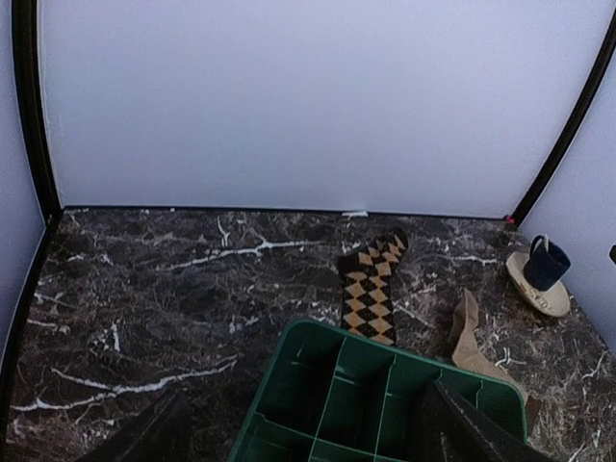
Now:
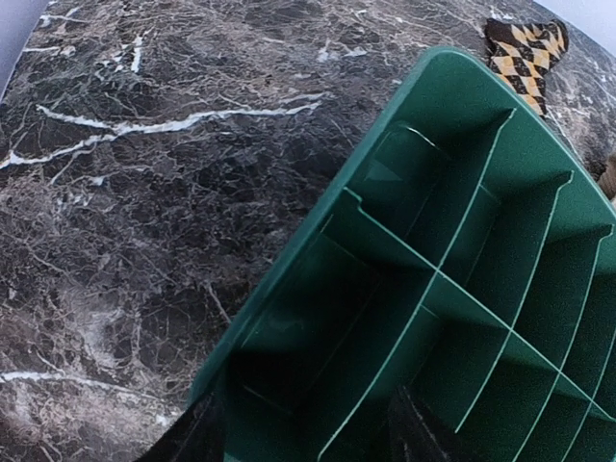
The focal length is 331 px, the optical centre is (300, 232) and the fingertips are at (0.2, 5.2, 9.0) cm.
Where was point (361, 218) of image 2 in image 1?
[268, 424]
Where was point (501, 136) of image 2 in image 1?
[343, 353]
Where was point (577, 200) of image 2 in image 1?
[405, 369]
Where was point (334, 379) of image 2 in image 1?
out of view
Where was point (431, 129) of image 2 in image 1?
[305, 359]
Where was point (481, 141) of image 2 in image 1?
[333, 358]
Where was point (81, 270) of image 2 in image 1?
out of view
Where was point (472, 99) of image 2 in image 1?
[321, 339]
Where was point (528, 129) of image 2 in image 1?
[357, 344]
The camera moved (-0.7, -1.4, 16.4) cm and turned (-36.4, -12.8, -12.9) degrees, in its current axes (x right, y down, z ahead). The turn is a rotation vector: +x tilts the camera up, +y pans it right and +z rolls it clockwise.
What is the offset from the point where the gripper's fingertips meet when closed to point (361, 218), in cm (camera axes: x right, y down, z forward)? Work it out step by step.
Same point in image 1: (268, 424)
Lens distortion: too large to triangulate
Depth by eye ≈ 14.7 cm
Right of the camera = (x - centre x) × depth / focal length = (361 - 300) × 14.7 / 331 = 2.7 cm
Down from the camera = (y - centre y) × depth / focal length = (218 - 232) × 14.7 / 331 = -0.6 cm
From the fingertips = (right, down, depth) - fingertips = (2.7, -0.6, 14.7) - (0.2, 5.2, 9.0) = (2.5, -5.8, 5.7) cm
Is that point where the fingertips would close? no
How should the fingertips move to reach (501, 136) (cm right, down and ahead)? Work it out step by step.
Same point in image 1: (343, 353)
Lens distortion: too large to triangulate
Depth by eye ≈ 18.1 cm
Right of the camera ≈ 13.1 cm
Down from the camera ≈ -6.2 cm
From the fingertips = (right, down, depth) - fingertips = (13.1, -6.2, 18.1) - (0.2, 5.2, 9.0) = (12.9, -11.4, 9.1) cm
Is that point where the fingertips would close? no
